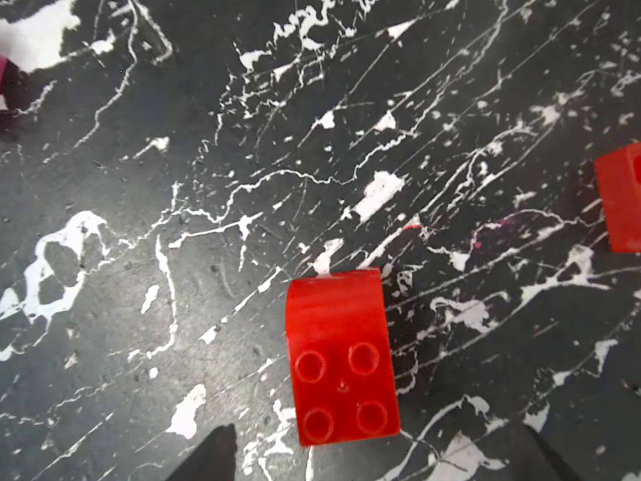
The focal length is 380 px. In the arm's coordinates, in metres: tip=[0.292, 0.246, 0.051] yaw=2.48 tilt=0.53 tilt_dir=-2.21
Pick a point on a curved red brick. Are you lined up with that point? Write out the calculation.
Curved red brick: pixel (342, 362)
Spot straight below the gripper: (376, 447)
Offset right in the picture: about -0.009 m
Offset up in the picture: about 0.020 m
Picture right, in the arm's axes = (cos(yaw), sin(yaw)) = (cos(2.48), sin(2.48)) = (-0.789, 0.614)
Picture up, in the arm's axes = (-sin(yaw), cos(yaw)) = (-0.614, -0.789)
Move = offset right * picture right + offset up * picture up = -0.009 * (-0.789, 0.614) + 0.020 * (-0.614, -0.789) = (-0.005, -0.021) m
New position = tip + move = (0.292, 0.246) + (-0.005, -0.021) = (0.287, 0.225) m
Distance to move = sqrt((-0.005)^2 + (-0.021)^2) = 0.022 m
Lined up (within 0.02 m)? 0.022 >= 0.02, so no
